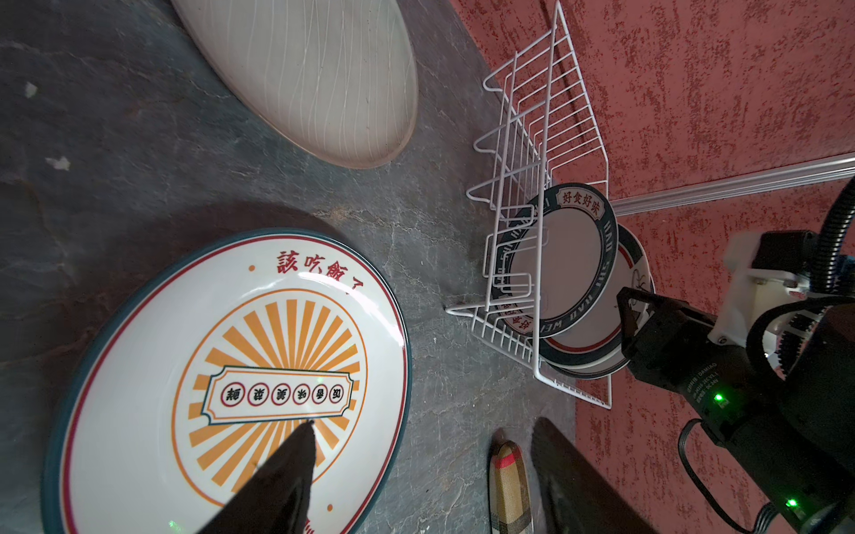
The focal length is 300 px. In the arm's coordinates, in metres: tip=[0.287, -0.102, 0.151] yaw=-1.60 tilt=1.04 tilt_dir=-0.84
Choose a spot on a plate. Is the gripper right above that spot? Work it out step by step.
Plate: pixel (259, 340)
Spot straight below the gripper: (250, 381)
Gap right in the image ≈ 0.003 m
Gap up in the image ≈ 0.022 m
Image right, in the arm's axes = (cos(yaw), sin(yaw)) = (cos(-1.60), sin(-1.60)) = (-0.029, -1.000)
Image up, in the arm's axes = (-sin(yaw), cos(yaw)) = (1.000, -0.029)
Move = gap right × image right + gap up × image up = 0.003 × (-0.029, -1.000) + 0.022 × (1.000, -0.029) = (0.022, -0.004) m
Target = tip + move = (0.287, -0.102) + (0.022, -0.004) = (0.309, -0.106) m
Distance to move = √(0.022² + (-0.004)²) = 0.022 m
Lined up (within 0.02 m)? 0.022 ≥ 0.02, so no
